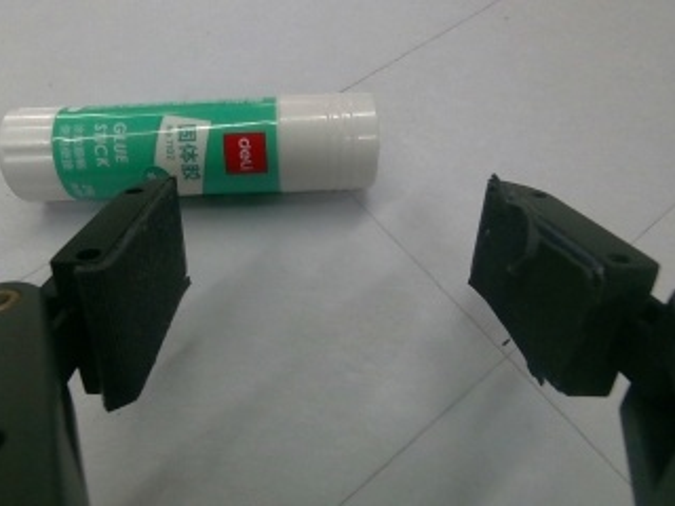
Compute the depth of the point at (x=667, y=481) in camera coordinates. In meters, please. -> 0.064 meters or so.
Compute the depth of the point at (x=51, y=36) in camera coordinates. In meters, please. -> 0.160 meters or so.
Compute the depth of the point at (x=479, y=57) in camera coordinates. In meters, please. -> 0.165 meters or so.
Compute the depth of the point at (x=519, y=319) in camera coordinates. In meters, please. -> 0.095 meters or so.
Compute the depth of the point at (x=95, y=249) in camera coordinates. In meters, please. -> 0.073 meters or so.
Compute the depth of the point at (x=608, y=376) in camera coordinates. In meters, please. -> 0.083 meters or so.
